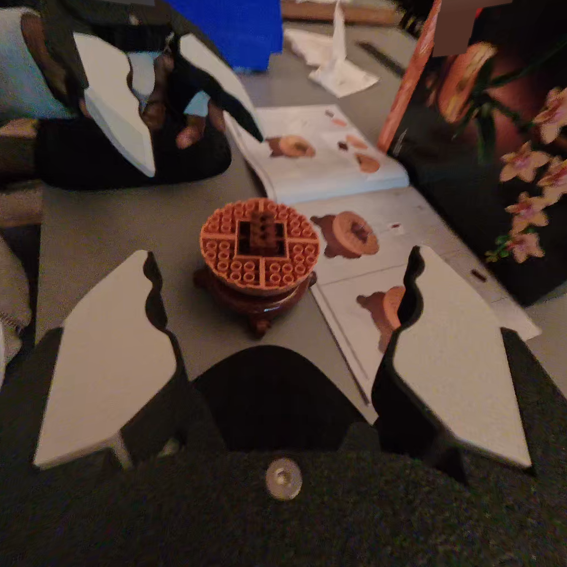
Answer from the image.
- viewer distance to the model at pixel (258, 246) (centimeters): 19
- the spot at pixel (252, 340) depth from viewpoint (centimeters): 22
- more distant: the spot at pixel (485, 104) or the spot at pixel (370, 388): spot at pixel (485, 104)
- measured depth of the spot at pixel (545, 455) (centimeters): 6
- range to the spot at pixel (110, 152) (centimeters): 29
- the spot at pixel (401, 213) depth estimate (centimeters): 33
- the spot at pixel (153, 246) camera distance (centimeters): 26
